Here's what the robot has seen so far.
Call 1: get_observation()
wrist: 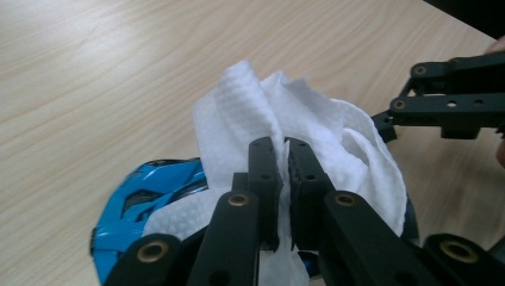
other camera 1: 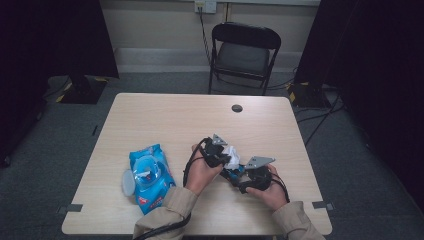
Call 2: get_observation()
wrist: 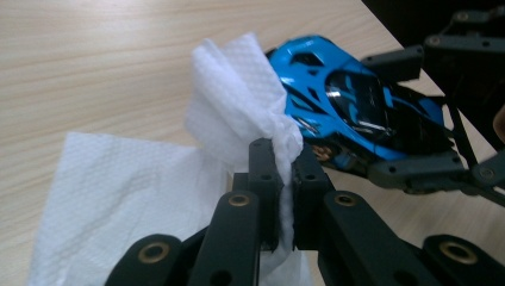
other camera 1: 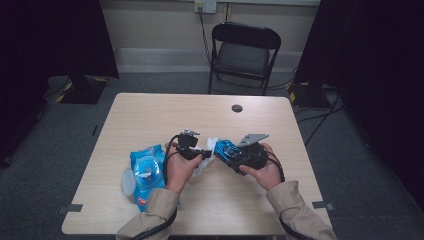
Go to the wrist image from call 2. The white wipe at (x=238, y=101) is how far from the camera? Roughly 0.101 m.
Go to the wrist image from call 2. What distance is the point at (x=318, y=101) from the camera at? It's roughly 0.125 m from the lens.
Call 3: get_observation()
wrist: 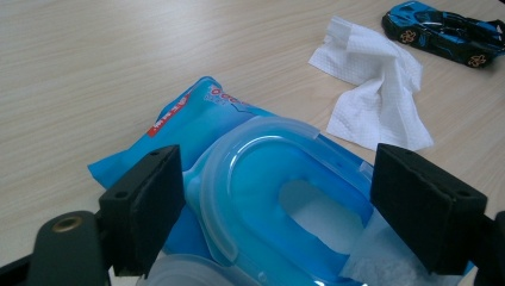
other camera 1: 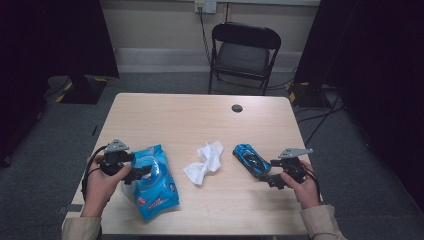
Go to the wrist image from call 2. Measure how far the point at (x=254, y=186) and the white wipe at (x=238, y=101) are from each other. I get 0.038 m.
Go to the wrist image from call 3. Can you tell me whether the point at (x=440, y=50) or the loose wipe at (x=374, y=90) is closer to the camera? The loose wipe at (x=374, y=90).
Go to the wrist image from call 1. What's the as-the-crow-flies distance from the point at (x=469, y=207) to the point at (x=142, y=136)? Estimated: 0.219 m.
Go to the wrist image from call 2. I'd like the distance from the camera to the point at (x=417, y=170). It's 0.123 m away.
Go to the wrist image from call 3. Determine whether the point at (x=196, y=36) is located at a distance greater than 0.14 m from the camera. Yes
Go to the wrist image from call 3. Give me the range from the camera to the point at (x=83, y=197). Its depth is about 0.185 m.
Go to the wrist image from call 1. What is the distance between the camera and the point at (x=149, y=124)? 0.167 m.
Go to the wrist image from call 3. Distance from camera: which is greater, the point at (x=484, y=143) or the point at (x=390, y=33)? My answer is the point at (x=390, y=33).
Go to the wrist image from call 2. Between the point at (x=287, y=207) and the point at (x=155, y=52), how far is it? About 0.179 m, straight-line.
